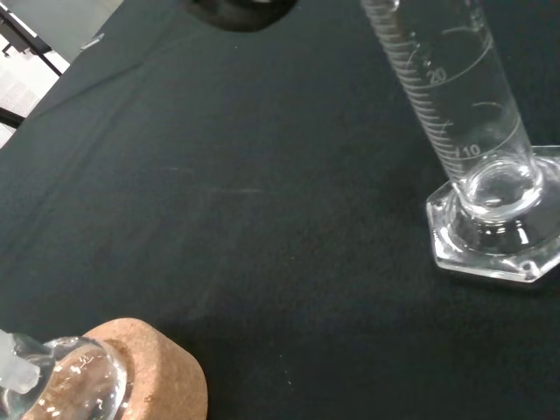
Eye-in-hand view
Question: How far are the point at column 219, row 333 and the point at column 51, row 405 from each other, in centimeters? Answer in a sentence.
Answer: In the real scene, the point at column 219, row 333 and the point at column 51, row 405 are separated by 7.1 centimeters, point to point.

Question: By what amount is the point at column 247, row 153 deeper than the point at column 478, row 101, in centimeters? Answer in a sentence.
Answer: Behind the point at column 478, row 101, at a greater camera distance, sits the point at column 247, row 153, by 17.6 centimeters.

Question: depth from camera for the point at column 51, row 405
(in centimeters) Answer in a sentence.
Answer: Seen from the camera, the point at column 51, row 405 lies at a depth of 18.9 centimeters.

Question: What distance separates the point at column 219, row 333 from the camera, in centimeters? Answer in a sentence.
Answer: The distance from the camera to the point at column 219, row 333 comes out to 23.5 centimeters.

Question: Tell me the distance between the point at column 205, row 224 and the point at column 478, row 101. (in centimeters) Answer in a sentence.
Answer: distance from the point at column 205, row 224 to the point at column 478, row 101 is roughly 18.3 centimeters

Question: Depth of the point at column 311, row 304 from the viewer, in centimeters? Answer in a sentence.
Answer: Looking through the camera, the point at column 311, row 304 is about 21.6 centimeters away.

